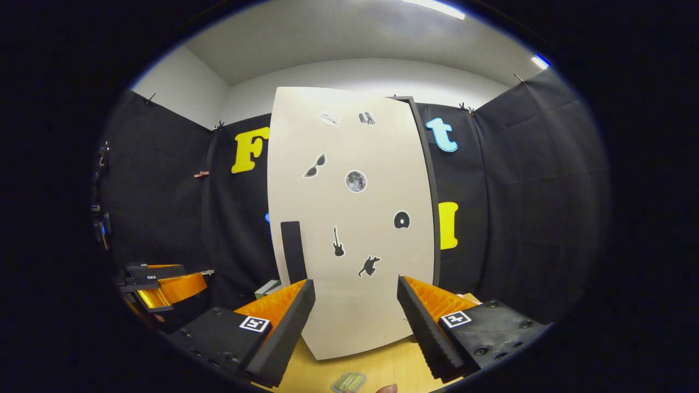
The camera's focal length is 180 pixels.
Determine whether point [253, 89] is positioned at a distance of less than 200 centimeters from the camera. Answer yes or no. yes
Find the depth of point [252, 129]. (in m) The estimated depth of point [252, 129] from the camera is 0.891 meters.
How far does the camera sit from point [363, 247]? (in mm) The camera is separated from point [363, 247] by 354 millimeters.
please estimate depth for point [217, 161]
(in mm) The z-distance from the camera to point [217, 161] is 791 millimeters.
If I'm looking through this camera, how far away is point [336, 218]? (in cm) Point [336, 218] lies at roughly 34.6 centimeters from the camera.
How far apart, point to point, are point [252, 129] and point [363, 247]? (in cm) From point [252, 129] to point [363, 247] it is 103.5 centimeters.
